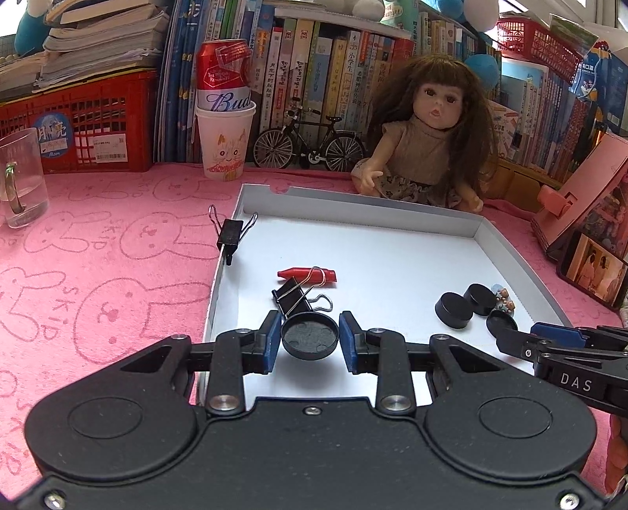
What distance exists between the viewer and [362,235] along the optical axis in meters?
0.303

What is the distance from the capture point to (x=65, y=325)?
0.149 m

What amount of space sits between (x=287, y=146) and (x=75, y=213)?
0.993ft

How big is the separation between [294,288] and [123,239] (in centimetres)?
17.4

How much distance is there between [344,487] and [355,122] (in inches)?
18.04

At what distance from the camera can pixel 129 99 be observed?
302 mm

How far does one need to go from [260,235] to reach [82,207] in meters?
0.226

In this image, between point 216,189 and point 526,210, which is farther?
point 526,210

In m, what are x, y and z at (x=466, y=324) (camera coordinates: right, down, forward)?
(0.129, 0.064, 0.215)

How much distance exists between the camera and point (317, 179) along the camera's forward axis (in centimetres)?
41.1

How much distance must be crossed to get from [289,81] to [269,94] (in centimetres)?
3.6

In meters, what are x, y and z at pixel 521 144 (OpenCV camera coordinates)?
(0.414, -0.202, 0.443)

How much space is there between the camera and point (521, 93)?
15.44 inches

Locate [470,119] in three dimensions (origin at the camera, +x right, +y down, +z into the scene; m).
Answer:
(0.205, -0.166, 0.314)

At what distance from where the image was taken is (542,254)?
1.200 ft

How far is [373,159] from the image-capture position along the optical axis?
1.190 feet

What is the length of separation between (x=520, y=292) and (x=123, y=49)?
56.1cm

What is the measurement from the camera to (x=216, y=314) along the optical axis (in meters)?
0.164

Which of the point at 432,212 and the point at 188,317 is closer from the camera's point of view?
the point at 188,317

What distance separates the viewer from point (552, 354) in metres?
0.119

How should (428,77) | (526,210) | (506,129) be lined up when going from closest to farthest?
(428,77) < (506,129) < (526,210)

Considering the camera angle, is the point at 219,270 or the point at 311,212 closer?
the point at 219,270

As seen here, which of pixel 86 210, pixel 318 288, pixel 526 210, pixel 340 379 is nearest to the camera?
pixel 340 379
